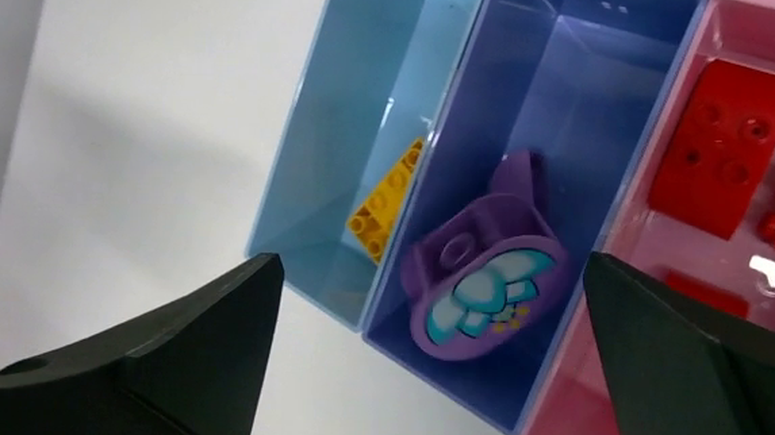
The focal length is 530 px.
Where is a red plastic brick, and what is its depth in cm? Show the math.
Pixel: (740, 107)
Endpoints: (688, 223), (757, 70)
Size in pixels = sqrt((757 - 688)^2 + (223 - 70)^2) = 168 px
True size: about 5.9 cm
Depth = focal length * true size / size in pixels = 530 * 5.9 / 168 = 18.6 cm
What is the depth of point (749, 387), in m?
0.073
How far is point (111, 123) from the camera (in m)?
0.422
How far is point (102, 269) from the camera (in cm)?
42.5
